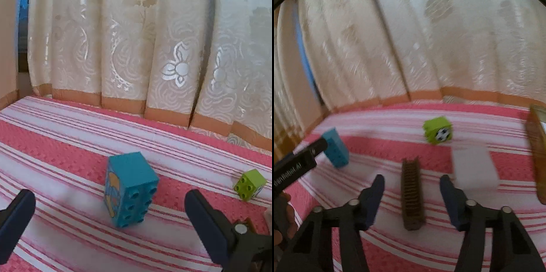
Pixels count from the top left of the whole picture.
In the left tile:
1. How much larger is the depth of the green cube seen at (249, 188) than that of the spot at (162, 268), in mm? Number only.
79
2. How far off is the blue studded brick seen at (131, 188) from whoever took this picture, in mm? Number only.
132
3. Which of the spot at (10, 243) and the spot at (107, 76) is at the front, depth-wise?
spot at (10, 243)
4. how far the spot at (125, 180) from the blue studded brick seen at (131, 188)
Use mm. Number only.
8
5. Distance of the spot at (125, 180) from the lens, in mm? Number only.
135
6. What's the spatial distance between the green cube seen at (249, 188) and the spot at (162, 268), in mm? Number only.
162
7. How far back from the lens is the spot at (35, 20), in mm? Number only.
291
